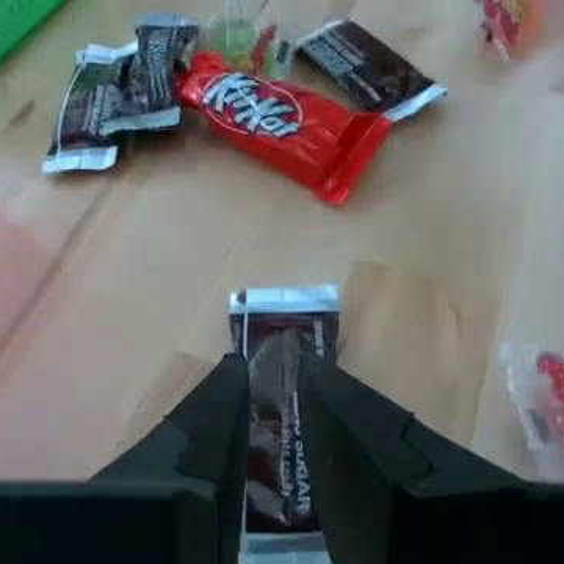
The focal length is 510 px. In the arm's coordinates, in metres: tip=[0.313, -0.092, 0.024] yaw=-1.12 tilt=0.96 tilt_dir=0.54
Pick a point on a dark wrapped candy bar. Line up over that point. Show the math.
Dark wrapped candy bar: at (281, 320)
Going straight down, the gripper lands at: (278, 413)
Gap right in the image: about 0.003 m
Gap up in the image: about 0.027 m
Image right, in the arm's axes = (cos(yaw), sin(yaw)) = (cos(-1.12), sin(-1.12)) = (0.436, -0.900)
Image up, in the arm's axes = (-sin(yaw), cos(yaw)) = (0.900, 0.436)
Move = gap right * image right + gap up * image up = 0.003 * (0.436, -0.900) + 0.027 * (0.900, 0.436) = (0.026, 0.009) m
New position = tip + move = (0.313, -0.092) + (0.026, 0.009) = (0.339, -0.083) m
Length of the move = sqrt(0.026^2 + 0.009^2) = 0.028 m
Lined up already (within 0.02 m)? 0.028 >= 0.02, so no
